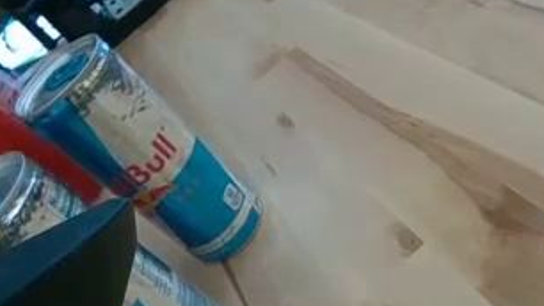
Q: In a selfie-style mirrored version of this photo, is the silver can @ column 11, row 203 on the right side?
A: yes
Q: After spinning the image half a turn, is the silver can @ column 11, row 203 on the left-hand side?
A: no
